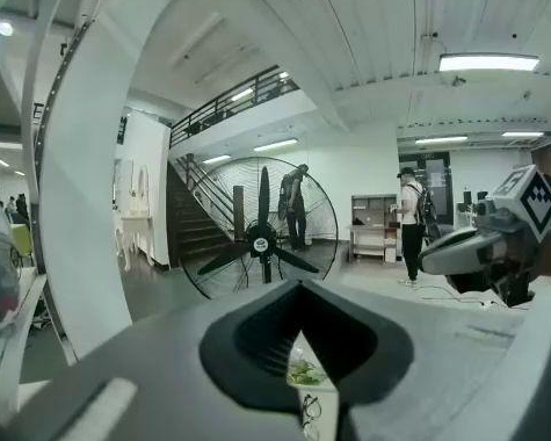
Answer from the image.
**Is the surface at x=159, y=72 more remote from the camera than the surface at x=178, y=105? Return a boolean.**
False

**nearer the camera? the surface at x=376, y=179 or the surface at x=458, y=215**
The surface at x=376, y=179

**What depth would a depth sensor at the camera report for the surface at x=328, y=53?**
1.33 meters

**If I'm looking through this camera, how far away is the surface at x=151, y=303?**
1.61 meters

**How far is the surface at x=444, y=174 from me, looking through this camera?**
3.70 meters

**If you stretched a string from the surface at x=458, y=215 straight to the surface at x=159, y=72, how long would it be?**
10.43 meters

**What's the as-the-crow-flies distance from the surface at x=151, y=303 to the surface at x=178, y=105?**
6.55 meters

